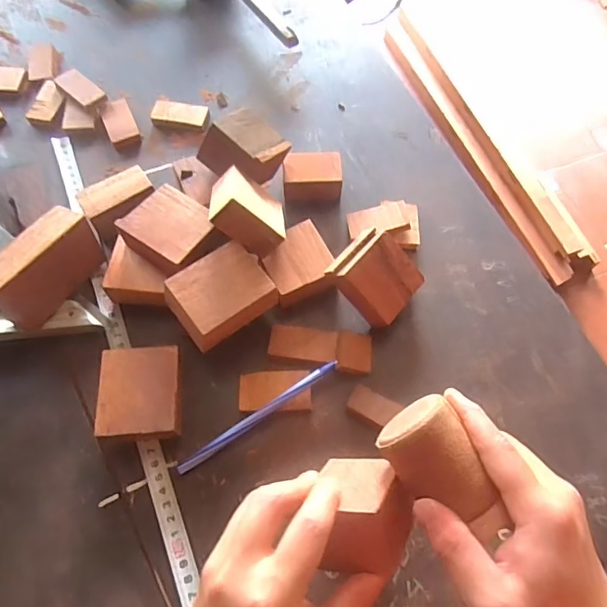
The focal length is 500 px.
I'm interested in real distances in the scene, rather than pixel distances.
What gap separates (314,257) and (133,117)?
0.850 feet

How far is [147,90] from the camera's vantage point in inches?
21.13

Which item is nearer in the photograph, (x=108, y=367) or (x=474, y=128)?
(x=108, y=367)

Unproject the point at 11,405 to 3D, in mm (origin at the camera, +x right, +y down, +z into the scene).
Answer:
(-219, 76, 386)

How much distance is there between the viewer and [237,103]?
528 millimetres

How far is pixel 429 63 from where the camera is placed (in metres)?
1.710

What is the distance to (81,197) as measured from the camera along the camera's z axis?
43.7cm

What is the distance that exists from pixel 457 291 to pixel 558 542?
223 mm

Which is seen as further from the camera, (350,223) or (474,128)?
(474,128)

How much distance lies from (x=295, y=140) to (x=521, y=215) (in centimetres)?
110.0

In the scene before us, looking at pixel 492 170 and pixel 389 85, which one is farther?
pixel 492 170

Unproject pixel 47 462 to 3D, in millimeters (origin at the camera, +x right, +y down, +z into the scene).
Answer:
(-183, 114, 368)

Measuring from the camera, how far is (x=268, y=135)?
433 mm

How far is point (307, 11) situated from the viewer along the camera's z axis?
0.599 m

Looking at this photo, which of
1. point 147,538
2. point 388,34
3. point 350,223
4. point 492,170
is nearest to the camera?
point 147,538

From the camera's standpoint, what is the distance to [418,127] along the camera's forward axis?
50.9cm

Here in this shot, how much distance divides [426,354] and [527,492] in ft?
0.507

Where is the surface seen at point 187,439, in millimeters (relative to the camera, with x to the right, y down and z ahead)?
(-86, 102, 379)

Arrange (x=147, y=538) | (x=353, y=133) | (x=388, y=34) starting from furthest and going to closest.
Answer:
1. (x=388, y=34)
2. (x=353, y=133)
3. (x=147, y=538)

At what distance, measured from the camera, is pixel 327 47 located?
0.570 m

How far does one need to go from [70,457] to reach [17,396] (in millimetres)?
66

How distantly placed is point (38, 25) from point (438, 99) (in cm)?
138.8

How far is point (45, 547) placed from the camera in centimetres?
34.5
